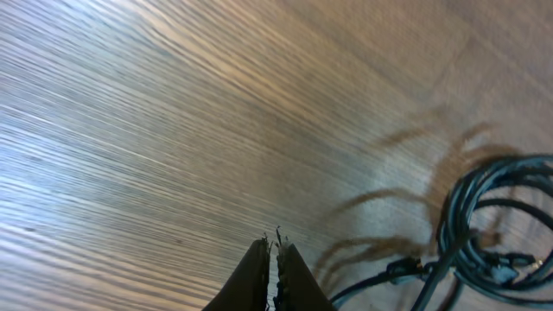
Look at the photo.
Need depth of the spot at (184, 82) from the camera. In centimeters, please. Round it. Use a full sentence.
Along the camera's viewing axis, the spot at (184, 82) is 14 cm out.
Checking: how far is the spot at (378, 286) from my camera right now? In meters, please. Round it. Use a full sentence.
Relative to the camera, the spot at (378, 286) sits at a depth of 0.22 m.
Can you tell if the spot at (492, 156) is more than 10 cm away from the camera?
yes
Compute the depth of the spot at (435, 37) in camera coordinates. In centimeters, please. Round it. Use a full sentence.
Relative to the camera, the spot at (435, 37) sits at a depth of 17 cm.
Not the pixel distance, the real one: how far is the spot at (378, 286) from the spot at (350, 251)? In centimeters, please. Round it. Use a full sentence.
The distance from the spot at (378, 286) to the spot at (350, 251) is 5 cm.
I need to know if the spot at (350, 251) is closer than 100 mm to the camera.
no
